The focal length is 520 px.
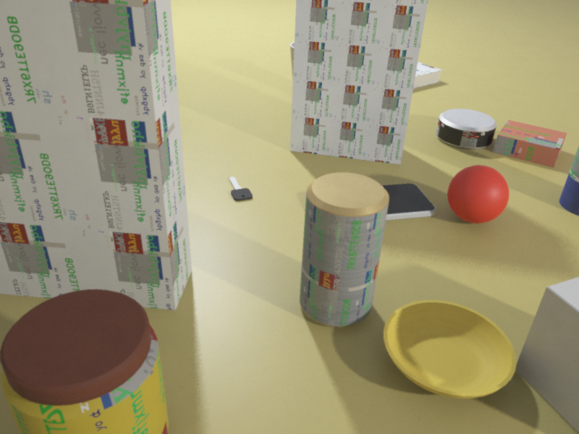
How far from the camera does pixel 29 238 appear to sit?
0.439m

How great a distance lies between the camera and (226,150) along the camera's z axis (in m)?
0.751

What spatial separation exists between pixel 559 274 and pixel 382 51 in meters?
0.333

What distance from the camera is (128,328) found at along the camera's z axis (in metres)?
0.309

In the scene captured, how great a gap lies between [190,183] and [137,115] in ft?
0.975

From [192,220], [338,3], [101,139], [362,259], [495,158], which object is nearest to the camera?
[101,139]

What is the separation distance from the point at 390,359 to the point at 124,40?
1.025ft

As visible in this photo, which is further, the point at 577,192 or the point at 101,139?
the point at 577,192

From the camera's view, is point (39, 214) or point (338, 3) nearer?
point (39, 214)

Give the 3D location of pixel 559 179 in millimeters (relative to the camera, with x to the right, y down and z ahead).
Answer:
(369, -52, 714)

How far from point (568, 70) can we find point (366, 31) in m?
0.741

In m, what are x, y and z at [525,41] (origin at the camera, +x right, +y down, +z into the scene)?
(0.620, -0.462, 1.378)

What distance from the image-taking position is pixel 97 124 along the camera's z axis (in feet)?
1.235

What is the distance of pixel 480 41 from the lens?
53.50 inches

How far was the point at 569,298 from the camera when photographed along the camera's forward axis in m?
0.367

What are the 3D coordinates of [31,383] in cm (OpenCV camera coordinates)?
(-13.4, 8.7, 27.3)

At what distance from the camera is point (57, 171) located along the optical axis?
1.315ft

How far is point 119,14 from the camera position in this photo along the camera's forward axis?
0.334m

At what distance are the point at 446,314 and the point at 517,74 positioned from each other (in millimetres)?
846

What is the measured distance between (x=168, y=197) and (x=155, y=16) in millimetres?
137

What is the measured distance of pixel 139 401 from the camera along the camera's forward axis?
303 mm

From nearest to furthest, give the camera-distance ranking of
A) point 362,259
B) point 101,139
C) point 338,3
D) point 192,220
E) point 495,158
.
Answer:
point 101,139 < point 362,259 < point 192,220 < point 338,3 < point 495,158
